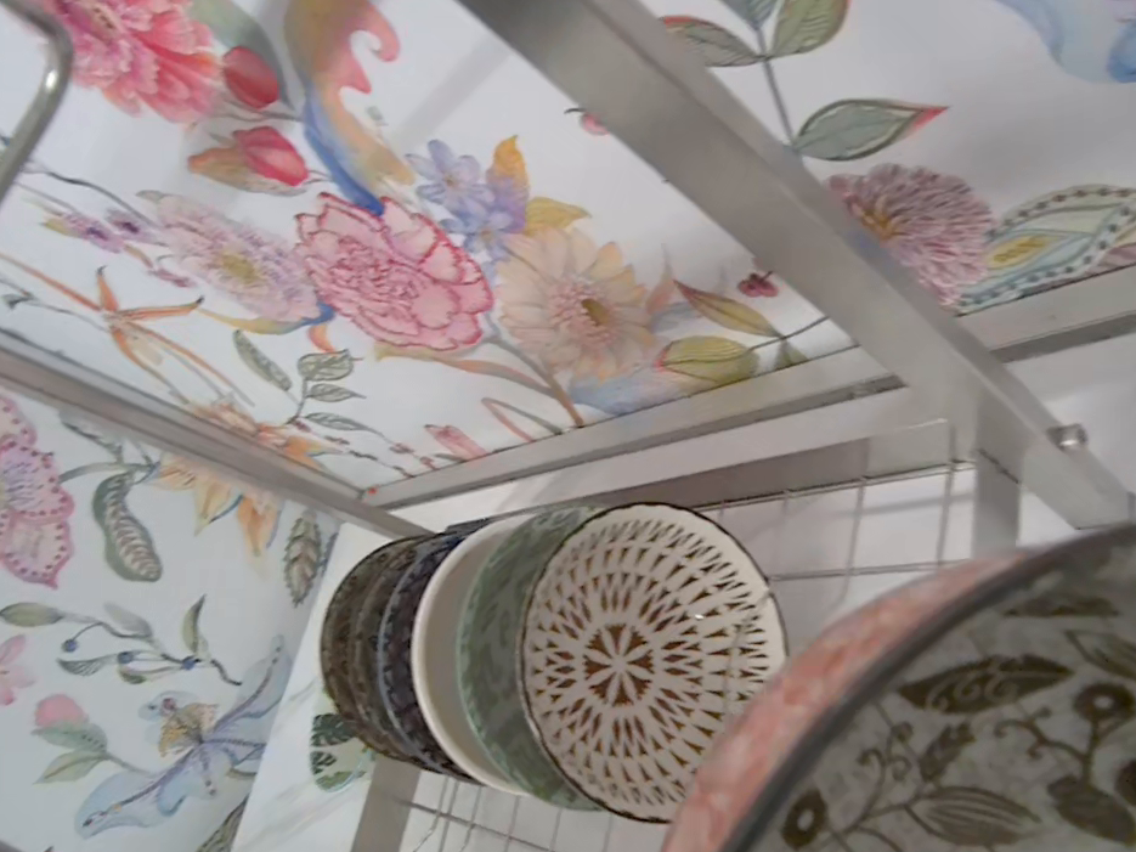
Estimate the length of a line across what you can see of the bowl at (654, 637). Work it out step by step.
Real span ≈ 10.5 cm
Edges: (554, 763), (723, 530)
Span in pixels = √((723 − 554)² + (763 − 530)²) = 288 px
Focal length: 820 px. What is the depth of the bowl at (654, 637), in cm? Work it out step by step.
Depth = focal length × real span ÷ span in pixels = 820 × 10.5 ÷ 288 = 29.9 cm
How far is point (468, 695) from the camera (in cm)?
31.5
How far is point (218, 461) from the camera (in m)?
0.856
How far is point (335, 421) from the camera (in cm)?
75.7
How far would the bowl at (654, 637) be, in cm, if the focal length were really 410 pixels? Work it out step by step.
Depth = focal length × real span ÷ span in pixels = 410 × 10.5 ÷ 288 = 14.9 cm
